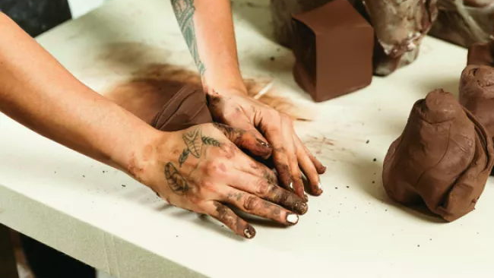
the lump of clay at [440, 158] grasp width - 11 cm
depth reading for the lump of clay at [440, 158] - 111 cm
